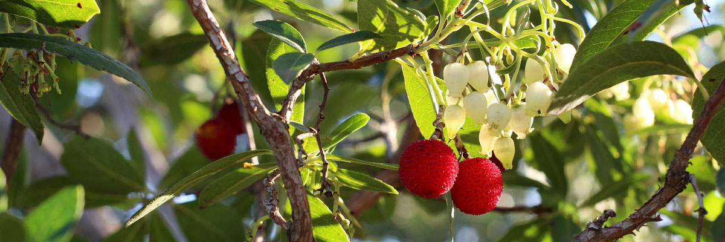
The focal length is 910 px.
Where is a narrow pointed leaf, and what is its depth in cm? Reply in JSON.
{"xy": [194, 180], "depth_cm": 33.4}
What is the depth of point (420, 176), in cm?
31.9
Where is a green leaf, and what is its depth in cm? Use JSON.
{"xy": [617, 71], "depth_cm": 28.7}
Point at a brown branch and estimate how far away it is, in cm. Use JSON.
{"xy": [337, 67], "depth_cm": 31.3}
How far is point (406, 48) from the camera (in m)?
0.318
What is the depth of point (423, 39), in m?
0.319
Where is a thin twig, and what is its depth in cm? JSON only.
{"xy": [319, 138], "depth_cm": 31.3}
